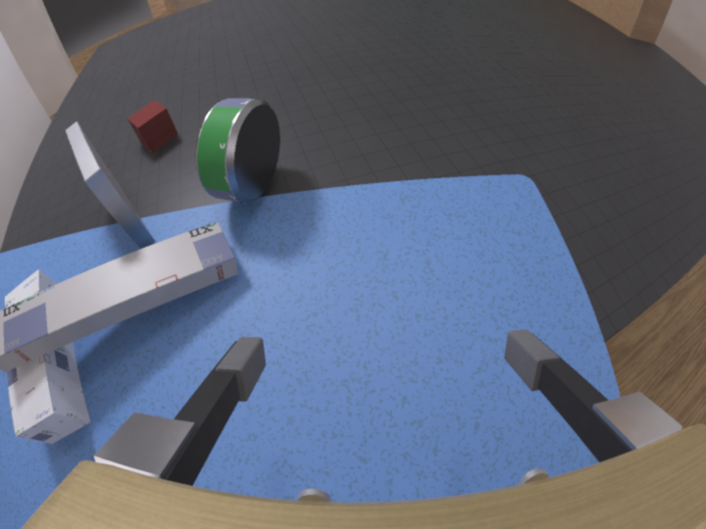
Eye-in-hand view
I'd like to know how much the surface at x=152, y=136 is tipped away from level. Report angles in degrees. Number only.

90

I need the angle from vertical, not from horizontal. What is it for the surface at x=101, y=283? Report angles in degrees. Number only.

76

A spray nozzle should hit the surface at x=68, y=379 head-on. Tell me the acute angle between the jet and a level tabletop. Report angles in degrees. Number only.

0

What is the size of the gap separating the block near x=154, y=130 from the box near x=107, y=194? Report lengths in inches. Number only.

2.1

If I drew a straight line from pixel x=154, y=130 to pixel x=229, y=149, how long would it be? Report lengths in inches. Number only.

7.3

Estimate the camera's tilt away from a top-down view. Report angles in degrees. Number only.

30

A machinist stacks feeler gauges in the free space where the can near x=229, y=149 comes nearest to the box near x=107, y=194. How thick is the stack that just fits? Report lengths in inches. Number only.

2.5

